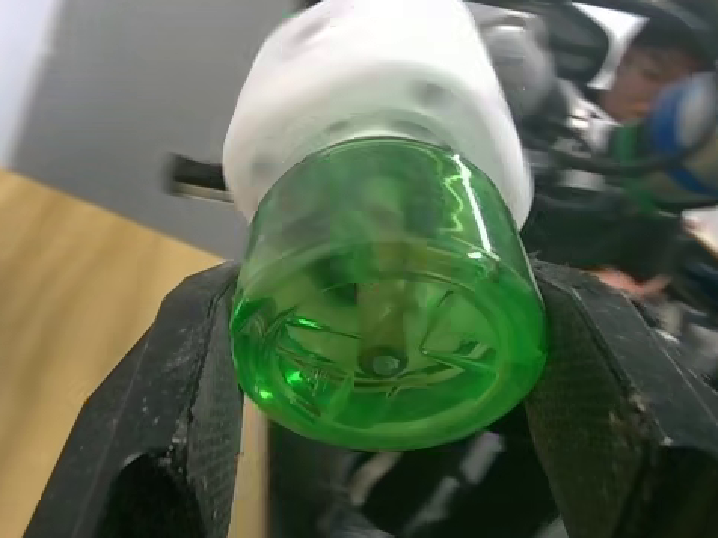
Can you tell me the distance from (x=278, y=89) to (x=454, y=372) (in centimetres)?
5.6

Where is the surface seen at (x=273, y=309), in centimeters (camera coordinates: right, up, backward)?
(-1.1, -0.5, -7.5)

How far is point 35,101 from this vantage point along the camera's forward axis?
649mm

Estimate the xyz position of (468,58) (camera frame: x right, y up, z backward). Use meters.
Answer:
(0.019, 0.037, -0.102)

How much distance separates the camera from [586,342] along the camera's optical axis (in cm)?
7.2

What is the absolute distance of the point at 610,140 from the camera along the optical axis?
31.6 centimetres

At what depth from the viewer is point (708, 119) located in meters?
0.28

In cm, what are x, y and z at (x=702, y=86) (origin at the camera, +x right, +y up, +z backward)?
(16.5, 8.8, -28.7)

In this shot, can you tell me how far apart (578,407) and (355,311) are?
0.03m

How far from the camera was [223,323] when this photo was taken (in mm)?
79

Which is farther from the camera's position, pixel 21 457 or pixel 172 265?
pixel 172 265

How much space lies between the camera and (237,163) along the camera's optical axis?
4.14 inches

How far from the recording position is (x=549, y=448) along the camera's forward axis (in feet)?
0.27

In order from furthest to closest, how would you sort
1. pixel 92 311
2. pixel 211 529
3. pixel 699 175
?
pixel 92 311
pixel 699 175
pixel 211 529

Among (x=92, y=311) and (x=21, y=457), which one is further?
(x=92, y=311)

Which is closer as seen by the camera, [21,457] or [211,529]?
[211,529]

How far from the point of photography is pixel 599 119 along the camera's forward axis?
0.32 m

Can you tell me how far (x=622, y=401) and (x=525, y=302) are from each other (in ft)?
0.05

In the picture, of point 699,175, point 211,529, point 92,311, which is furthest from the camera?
point 92,311

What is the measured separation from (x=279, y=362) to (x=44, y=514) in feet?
0.11

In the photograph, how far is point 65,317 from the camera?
0.39 metres

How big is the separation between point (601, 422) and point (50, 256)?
0.44 m
